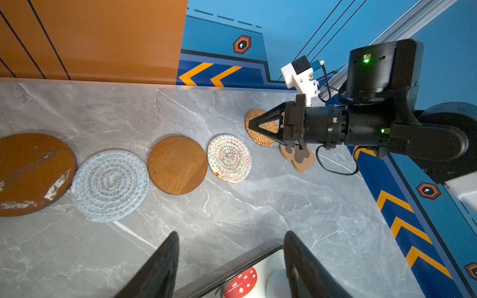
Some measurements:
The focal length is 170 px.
Do you know how far the fingertips are from the brown disc located at (x=38, y=166)?
Answer:
approx 311mm
